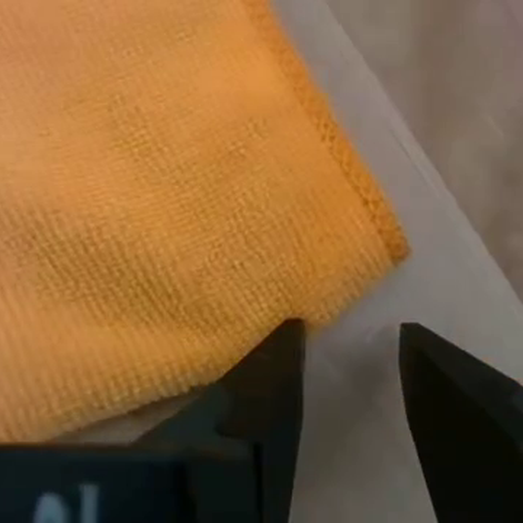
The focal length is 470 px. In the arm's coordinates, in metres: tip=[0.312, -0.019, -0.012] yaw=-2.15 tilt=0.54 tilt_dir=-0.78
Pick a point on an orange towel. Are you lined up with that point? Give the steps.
Orange towel: at (118, 202)
Where the gripper would land: (357, 337)
Gap right in the picture: about -0.056 m
Gap up in the picture: about 0.030 m
Picture right, in the arm's axes = (cos(yaw), sin(yaw)) = (cos(-2.15), sin(-2.15)) = (-0.547, -0.837)
Picture up, in the arm's axes = (-sin(yaw), cos(yaw)) = (0.837, -0.547)
Move = gap right * picture right + gap up * picture up = -0.056 * (-0.547, -0.837) + 0.030 * (0.837, -0.547) = (0.056, 0.030) m
New position = tip + move = (0.312, -0.019) + (0.056, 0.030) = (0.368, 0.011) m
Distance to move = sqrt(0.056^2 + 0.030^2) = 0.064 m
Lined up (within 0.02 m)? 0.064 >= 0.02, so no
